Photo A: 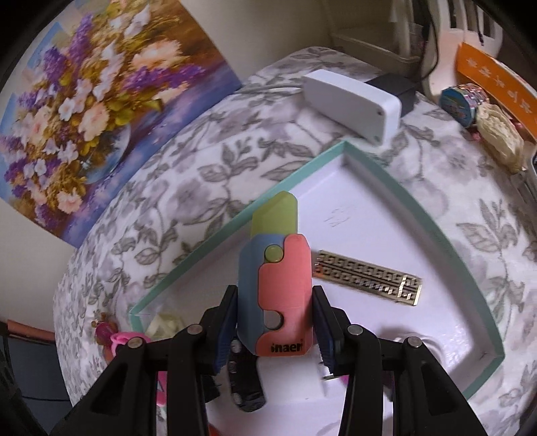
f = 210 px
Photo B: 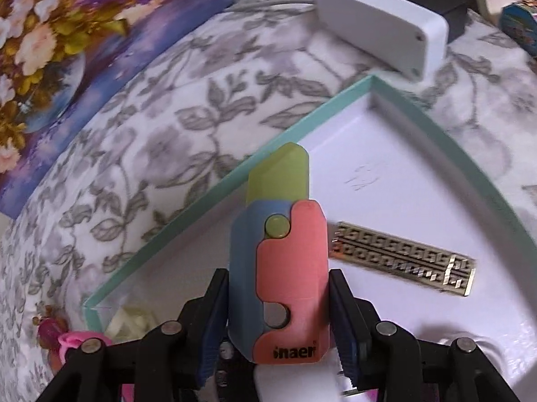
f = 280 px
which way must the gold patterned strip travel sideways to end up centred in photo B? left
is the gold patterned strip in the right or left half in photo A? right
